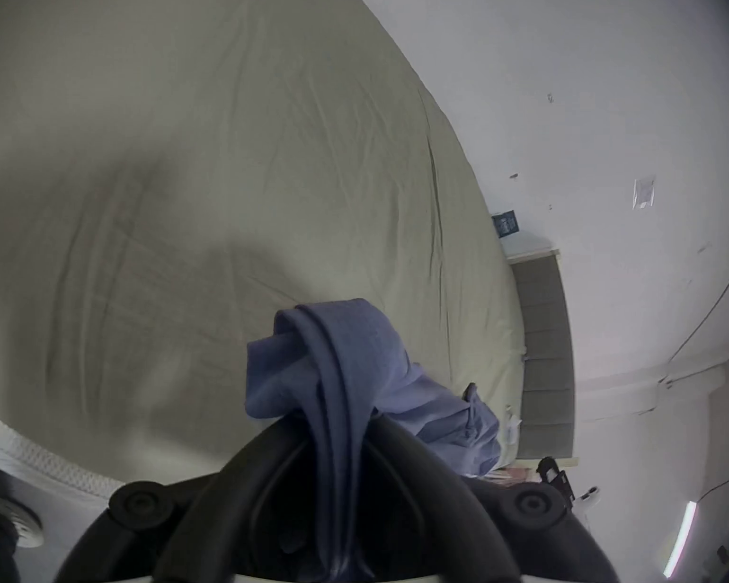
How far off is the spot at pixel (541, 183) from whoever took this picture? 1091mm.
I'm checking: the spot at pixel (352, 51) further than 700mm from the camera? No.
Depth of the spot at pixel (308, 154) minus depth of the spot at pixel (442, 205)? -296mm.
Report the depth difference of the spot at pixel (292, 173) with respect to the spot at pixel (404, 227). -152mm.
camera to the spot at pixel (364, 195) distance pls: 287mm.
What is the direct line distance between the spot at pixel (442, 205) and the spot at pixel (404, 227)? 214mm.
